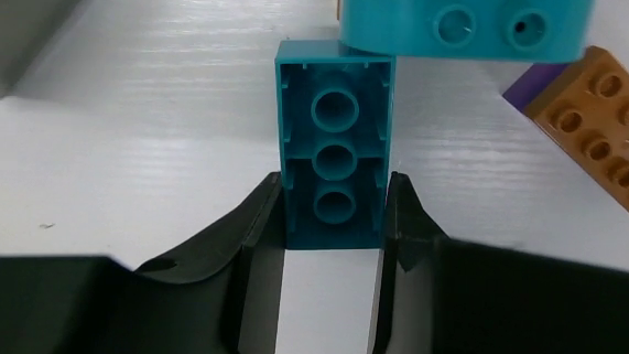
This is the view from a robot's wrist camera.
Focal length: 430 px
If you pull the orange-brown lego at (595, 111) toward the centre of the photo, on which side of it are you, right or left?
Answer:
left
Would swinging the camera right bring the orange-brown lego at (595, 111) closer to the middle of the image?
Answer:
yes
